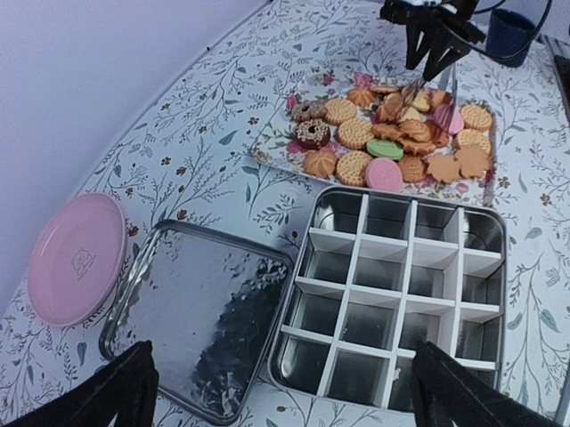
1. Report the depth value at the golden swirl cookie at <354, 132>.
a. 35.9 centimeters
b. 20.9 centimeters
a
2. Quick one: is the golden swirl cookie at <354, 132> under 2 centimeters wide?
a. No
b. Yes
a
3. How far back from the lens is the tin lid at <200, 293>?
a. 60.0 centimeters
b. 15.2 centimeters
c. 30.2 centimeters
c
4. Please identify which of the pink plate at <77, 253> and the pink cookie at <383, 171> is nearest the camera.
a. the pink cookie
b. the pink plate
a
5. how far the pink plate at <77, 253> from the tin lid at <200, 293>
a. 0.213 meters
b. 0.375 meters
a
